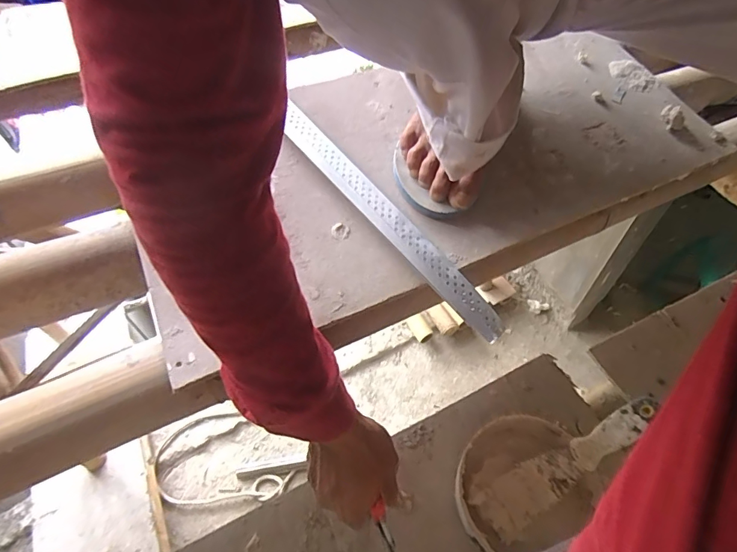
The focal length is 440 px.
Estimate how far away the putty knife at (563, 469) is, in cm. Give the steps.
Edges: (496, 534), (653, 398)
Physical size across the view ≈ 21.3 cm
Size in the image = √((653 - 496)² + (534 - 398)²) = 208 px
Distance from the camera = focal length × physical size / size in the image = 440 × 21.3 / 208 = 45.1 cm
